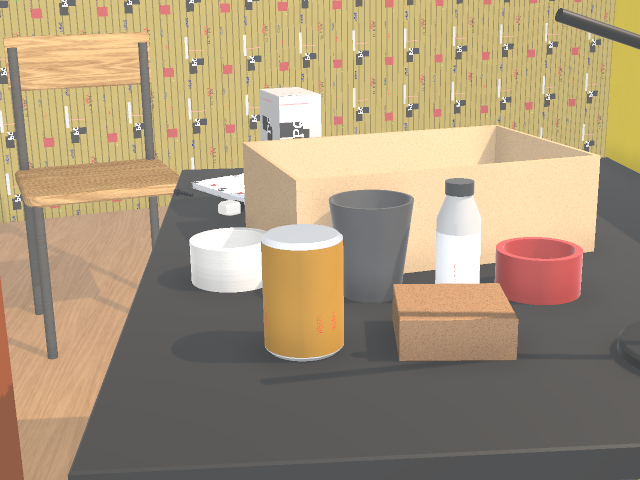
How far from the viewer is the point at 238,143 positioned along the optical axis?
4307mm

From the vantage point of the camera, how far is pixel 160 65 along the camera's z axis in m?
4.08

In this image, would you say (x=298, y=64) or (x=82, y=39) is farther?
(x=298, y=64)

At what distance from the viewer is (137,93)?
407.8cm

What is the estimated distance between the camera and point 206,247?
3.330 feet

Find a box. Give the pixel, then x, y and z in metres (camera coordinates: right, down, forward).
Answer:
(454, 322), at (0.119, 0.073, 0.815)

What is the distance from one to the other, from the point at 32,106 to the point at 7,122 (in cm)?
12.3

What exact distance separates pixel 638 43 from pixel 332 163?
1.998 feet

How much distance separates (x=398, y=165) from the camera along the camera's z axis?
1312 millimetres

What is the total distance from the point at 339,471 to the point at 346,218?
0.34m

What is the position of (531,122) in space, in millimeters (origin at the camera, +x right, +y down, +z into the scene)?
(1115, -619, 4873)

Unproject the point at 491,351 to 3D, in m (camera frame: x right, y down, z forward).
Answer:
(0.152, 0.099, 0.822)

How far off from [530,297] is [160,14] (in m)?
3.37

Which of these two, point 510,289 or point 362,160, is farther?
point 362,160

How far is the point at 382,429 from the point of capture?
70.3 centimetres

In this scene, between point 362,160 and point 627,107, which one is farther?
point 627,107

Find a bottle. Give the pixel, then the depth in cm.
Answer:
[458, 235], 93.9 cm

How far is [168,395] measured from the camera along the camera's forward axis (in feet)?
2.52

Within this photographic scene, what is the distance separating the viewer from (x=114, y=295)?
3.06 meters
